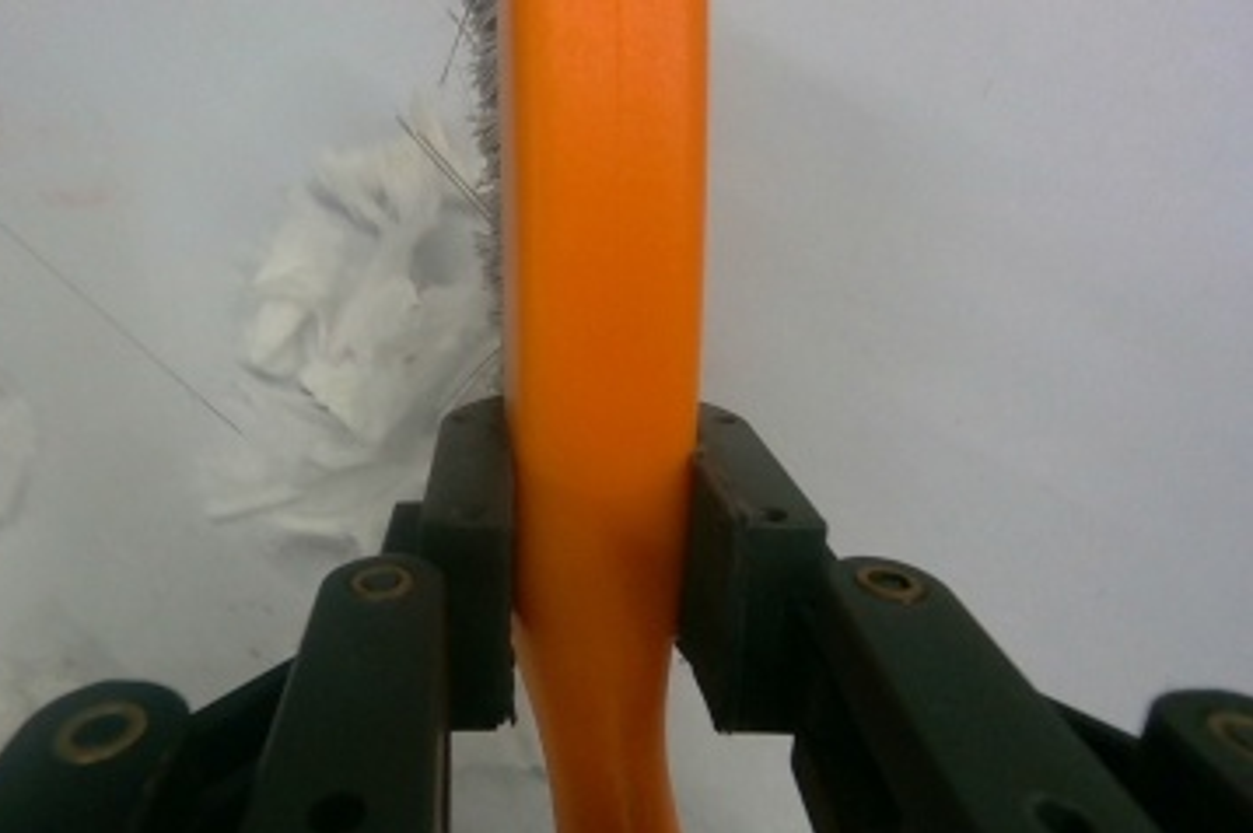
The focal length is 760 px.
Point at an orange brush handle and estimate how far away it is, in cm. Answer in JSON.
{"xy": [600, 61], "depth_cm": 8.1}
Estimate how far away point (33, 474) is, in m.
0.192
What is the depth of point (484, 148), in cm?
20.7
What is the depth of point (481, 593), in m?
0.077
